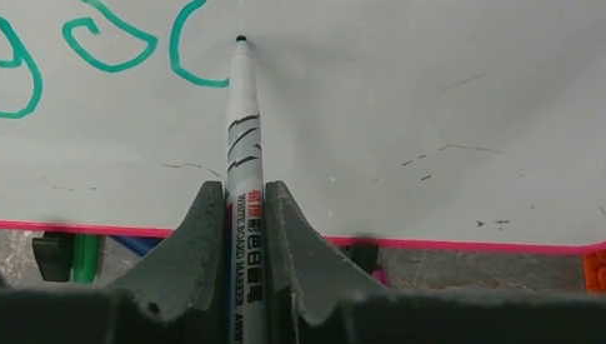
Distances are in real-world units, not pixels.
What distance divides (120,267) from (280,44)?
0.170 m

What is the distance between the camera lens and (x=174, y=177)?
0.231m

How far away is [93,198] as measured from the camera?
242mm

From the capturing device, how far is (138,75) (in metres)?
0.188

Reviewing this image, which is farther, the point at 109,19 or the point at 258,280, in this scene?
the point at 109,19

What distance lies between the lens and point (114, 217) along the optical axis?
0.253m

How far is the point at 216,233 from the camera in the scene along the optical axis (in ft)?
0.345

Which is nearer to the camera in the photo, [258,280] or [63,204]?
[258,280]

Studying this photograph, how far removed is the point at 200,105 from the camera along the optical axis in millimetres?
200

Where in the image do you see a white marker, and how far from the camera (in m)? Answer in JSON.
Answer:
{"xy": [244, 141], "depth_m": 0.147}

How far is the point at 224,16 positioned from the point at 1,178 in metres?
0.136

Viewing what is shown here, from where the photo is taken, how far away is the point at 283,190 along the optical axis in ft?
0.442

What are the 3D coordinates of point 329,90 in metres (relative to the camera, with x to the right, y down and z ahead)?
(0.009, -0.030, 0.195)

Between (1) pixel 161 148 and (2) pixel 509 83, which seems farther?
(1) pixel 161 148

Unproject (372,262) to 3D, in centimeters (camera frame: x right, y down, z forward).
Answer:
(3.3, 4.3, 27.2)

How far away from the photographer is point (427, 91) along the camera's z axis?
0.197 m

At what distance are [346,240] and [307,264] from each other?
0.181m

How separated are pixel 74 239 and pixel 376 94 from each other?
0.171 metres
